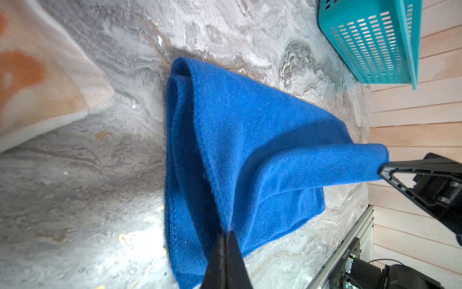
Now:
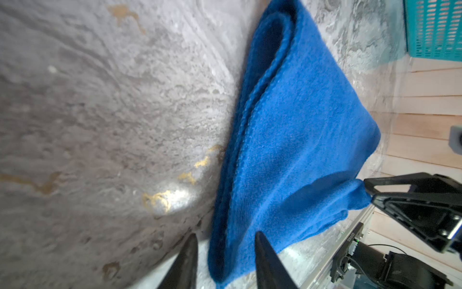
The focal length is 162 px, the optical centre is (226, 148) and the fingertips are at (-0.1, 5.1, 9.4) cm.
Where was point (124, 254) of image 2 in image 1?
[108, 279]
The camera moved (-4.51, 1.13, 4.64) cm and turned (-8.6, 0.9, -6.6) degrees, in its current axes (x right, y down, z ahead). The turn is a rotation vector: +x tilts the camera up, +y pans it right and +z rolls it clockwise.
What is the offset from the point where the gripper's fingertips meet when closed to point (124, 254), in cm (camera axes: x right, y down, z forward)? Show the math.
In image 1: (108, 279)
Lens distortion: small, but non-square pixels can throw off triangulation
Estimated depth ~ 7.7 cm
Right of the camera ~ -4.8 cm
Down from the camera ~ 4.7 cm
Offset = (right, down, depth) - fingertips = (-4.8, 4.7, 7.7) - (-0.1, 5.1, 9.4) = (-4.7, -0.4, -1.7) cm
If I closed now, would that point be between the fingertips? maybe
